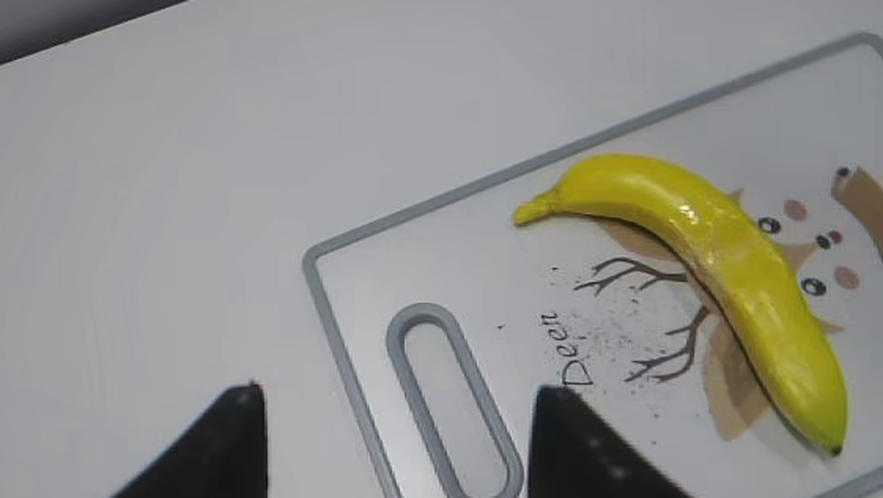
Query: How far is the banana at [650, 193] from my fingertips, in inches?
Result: 12
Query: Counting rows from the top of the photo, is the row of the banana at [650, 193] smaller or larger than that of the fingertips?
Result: smaller
